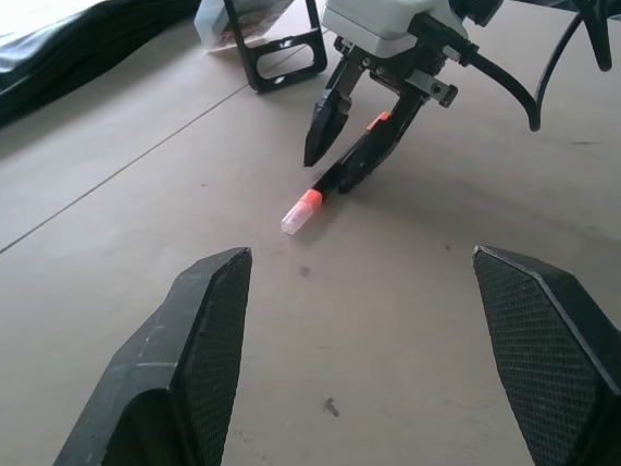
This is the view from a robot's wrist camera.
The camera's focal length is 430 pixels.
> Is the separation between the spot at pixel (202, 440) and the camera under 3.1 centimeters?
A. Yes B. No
B
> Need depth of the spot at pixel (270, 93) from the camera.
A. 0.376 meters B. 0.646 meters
A
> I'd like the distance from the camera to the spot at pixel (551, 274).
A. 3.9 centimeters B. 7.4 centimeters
B
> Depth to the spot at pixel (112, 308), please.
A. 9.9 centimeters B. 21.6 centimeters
B
